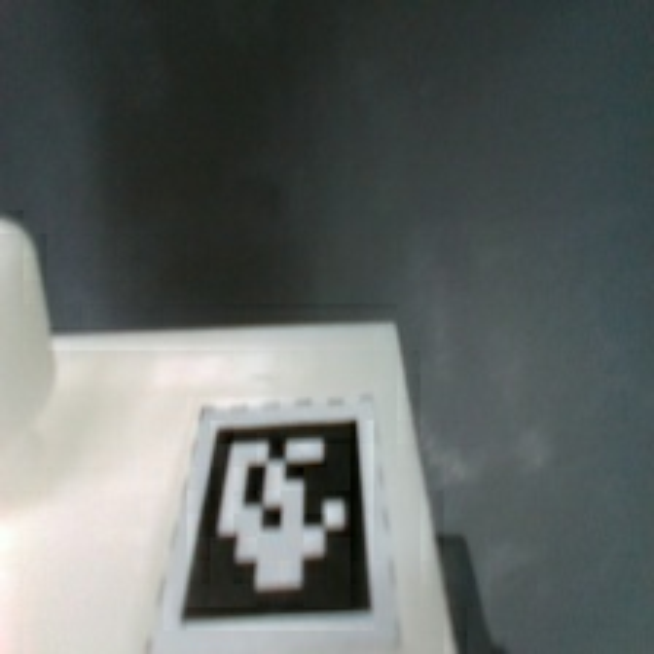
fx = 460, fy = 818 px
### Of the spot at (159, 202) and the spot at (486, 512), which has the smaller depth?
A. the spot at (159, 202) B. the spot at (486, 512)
A.

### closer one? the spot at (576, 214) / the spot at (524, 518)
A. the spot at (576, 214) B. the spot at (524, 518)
A.

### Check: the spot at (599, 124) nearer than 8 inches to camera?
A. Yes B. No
A.

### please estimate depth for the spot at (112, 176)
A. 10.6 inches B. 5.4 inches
B.

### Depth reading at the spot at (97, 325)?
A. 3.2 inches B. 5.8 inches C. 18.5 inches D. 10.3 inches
B.

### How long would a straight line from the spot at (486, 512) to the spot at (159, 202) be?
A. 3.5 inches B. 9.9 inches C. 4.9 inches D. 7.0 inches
C.

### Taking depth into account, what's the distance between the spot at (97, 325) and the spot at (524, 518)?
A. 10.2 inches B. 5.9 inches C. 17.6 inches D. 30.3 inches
B.

